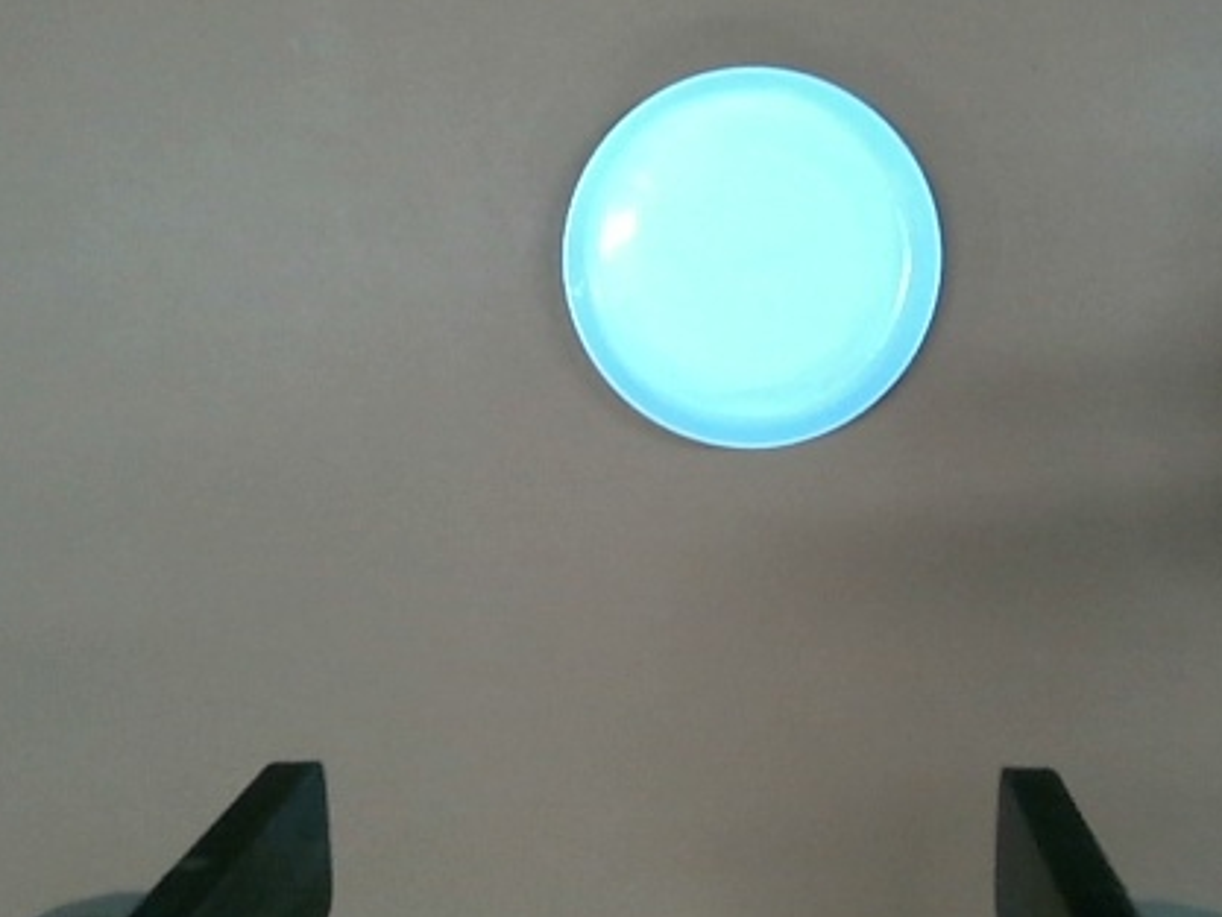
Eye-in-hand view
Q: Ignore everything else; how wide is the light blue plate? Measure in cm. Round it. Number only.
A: 18
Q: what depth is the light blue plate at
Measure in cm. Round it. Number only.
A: 57
